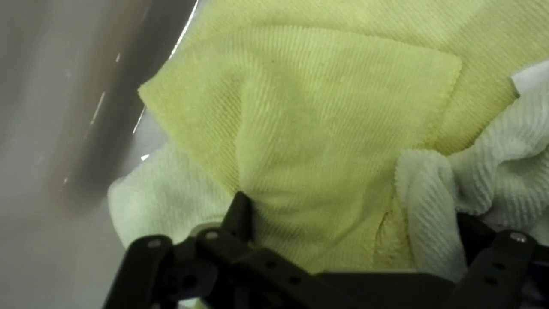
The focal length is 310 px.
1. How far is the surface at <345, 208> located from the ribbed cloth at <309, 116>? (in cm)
about 4.6 centimetres
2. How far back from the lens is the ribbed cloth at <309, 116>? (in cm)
about 14.2 centimetres
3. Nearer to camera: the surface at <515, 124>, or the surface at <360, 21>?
the surface at <515, 124>
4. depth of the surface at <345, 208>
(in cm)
about 14.7 centimetres
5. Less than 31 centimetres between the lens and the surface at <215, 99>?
yes
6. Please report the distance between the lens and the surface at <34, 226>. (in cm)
about 17.7 centimetres
